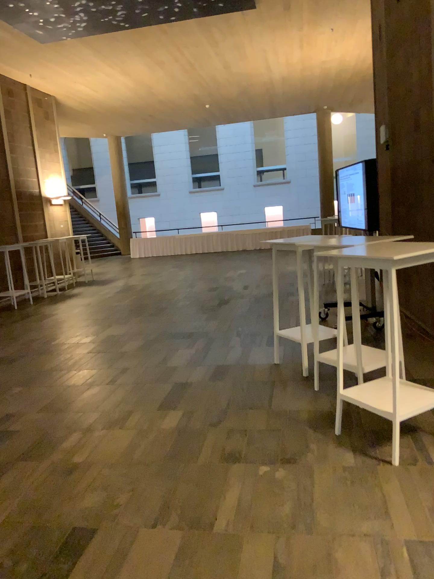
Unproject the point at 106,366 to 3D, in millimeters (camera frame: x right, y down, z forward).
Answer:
(-1114, 845, 4871)

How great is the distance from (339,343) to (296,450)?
91cm

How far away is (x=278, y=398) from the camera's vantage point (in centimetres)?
375

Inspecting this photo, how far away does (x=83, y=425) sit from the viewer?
3541 mm

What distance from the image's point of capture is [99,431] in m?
3.41

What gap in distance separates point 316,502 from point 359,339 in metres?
1.37

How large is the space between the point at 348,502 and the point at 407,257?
1294 millimetres

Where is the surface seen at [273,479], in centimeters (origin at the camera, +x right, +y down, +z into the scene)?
(31, 107, 263)

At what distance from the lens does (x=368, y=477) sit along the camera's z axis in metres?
2.57

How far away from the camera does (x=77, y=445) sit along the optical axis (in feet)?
10.6

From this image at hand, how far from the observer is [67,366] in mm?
4945

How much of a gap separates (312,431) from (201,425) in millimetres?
771

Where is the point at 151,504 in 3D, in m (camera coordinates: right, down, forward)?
(-0.34, 1.15, 2.49)

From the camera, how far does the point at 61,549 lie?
7.23 feet

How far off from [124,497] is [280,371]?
2.12 meters

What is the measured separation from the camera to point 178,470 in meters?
2.81

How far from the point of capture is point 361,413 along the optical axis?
11.1 feet

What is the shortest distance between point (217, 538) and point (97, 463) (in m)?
1.06
